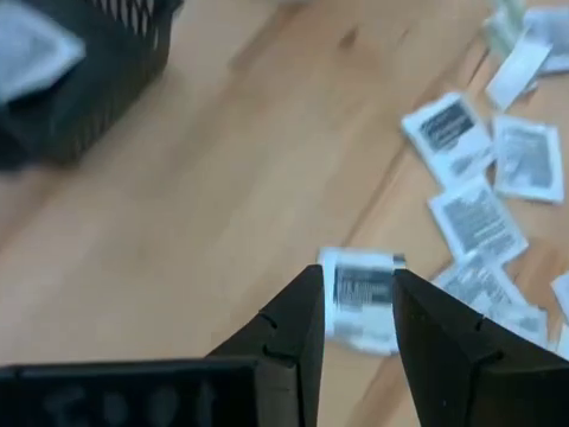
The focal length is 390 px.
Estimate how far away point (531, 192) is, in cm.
25.6
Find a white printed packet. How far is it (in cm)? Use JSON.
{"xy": [445, 128], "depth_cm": 25.0}
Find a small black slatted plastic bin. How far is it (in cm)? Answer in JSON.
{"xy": [55, 136], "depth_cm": 15.8}
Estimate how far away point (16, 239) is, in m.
0.19
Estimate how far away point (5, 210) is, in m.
0.19
